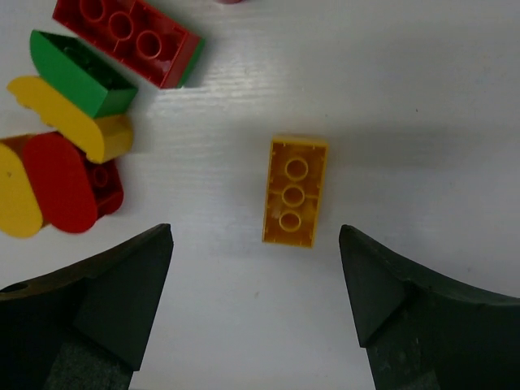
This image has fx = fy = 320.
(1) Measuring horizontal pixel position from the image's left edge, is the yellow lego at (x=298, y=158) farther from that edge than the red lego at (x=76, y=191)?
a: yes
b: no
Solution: a
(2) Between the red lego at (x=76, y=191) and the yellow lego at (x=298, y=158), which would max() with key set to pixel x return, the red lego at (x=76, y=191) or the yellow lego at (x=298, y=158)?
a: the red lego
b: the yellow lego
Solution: b
